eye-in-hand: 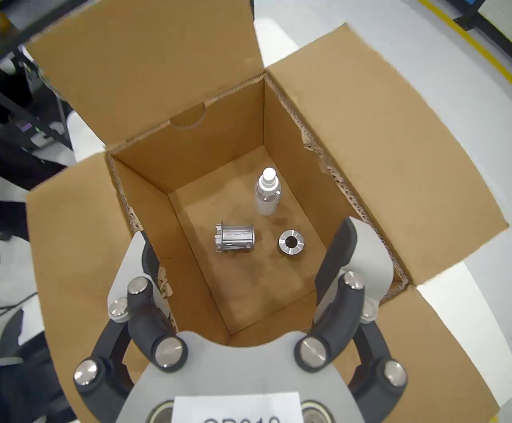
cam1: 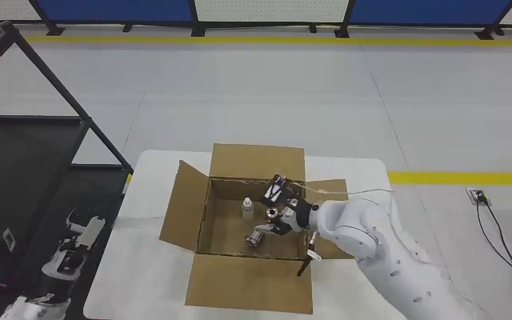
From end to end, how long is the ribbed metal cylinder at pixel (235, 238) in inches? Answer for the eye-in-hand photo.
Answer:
2.5
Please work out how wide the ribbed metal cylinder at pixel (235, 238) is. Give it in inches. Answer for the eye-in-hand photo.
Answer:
1.5
